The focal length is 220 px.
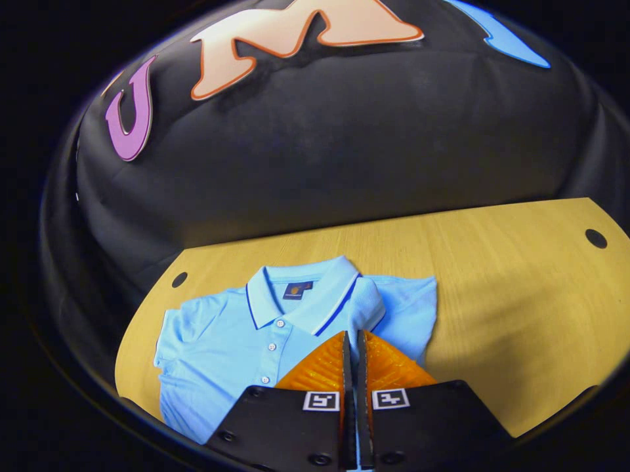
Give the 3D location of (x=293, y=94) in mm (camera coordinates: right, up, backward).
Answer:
(-42, 217, -224)

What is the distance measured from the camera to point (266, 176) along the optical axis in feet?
1.07

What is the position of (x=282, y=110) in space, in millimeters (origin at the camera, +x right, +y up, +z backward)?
(-55, 198, -244)

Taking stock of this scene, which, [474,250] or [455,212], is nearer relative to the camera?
[474,250]

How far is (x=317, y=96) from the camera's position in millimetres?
222

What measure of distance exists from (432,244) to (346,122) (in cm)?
22.8

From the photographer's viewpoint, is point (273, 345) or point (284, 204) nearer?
point (273, 345)

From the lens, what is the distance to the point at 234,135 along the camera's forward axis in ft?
0.92

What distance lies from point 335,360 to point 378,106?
0.30 metres

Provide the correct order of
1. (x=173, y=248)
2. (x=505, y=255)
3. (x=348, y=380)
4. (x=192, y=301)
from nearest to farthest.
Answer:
(x=348, y=380), (x=505, y=255), (x=192, y=301), (x=173, y=248)

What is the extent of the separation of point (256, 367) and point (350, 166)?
32.9cm

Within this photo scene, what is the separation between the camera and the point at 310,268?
0.30m

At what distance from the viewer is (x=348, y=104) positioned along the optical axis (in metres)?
0.22

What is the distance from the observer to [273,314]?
0.25 m

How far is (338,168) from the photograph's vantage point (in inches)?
11.61

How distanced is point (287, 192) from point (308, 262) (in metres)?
0.14

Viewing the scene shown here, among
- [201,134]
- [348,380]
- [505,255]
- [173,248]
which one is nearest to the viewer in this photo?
[348,380]

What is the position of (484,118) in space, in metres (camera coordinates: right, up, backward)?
(0.225, 0.195, -0.176)

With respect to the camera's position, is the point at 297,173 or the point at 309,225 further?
the point at 309,225

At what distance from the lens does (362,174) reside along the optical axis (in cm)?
29.4

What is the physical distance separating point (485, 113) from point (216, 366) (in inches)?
21.49

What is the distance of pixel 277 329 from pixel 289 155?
27.2 centimetres

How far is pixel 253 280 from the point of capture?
0.32 m
